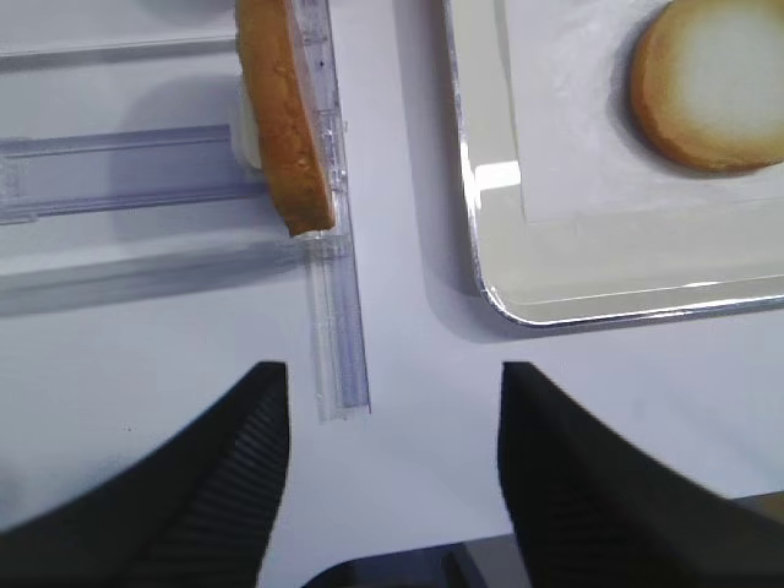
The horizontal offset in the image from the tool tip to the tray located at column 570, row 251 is 8.9 cm right.
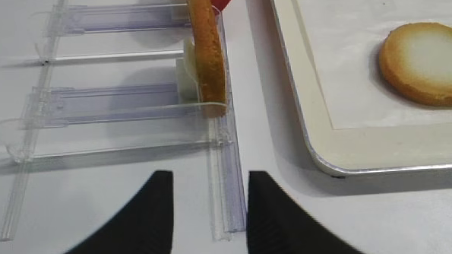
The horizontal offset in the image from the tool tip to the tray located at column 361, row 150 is 12.7 cm right.
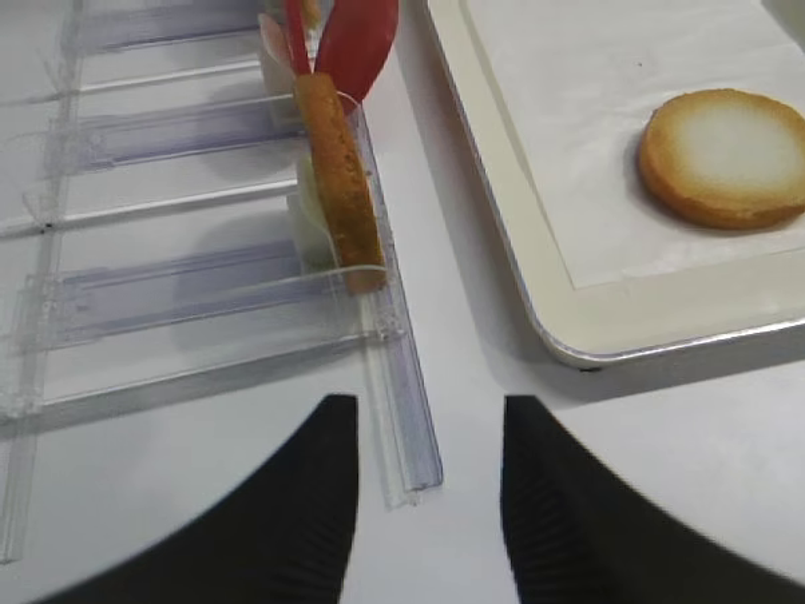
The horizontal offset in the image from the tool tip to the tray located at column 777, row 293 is 17.3 cm right.
